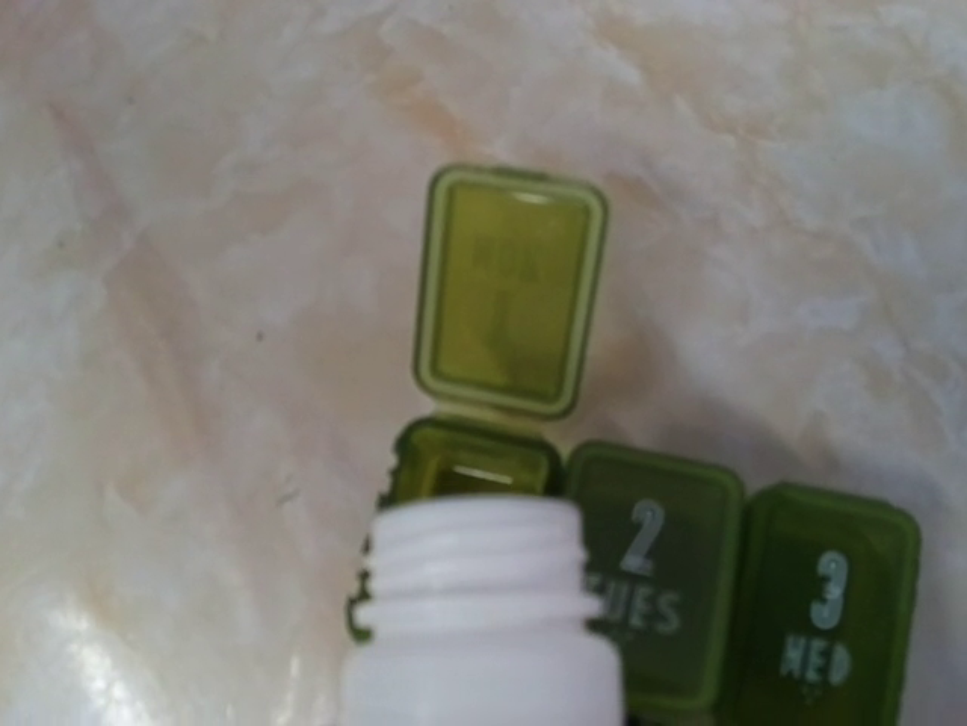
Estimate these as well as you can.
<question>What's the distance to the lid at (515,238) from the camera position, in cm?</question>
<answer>about 11.9 cm</answer>
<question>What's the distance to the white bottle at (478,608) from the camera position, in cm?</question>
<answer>about 7.9 cm</answer>
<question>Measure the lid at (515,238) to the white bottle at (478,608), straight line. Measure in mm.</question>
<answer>about 61 mm</answer>
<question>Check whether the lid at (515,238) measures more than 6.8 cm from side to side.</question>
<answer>no</answer>
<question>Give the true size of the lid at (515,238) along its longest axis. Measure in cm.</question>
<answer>about 3.9 cm</answer>
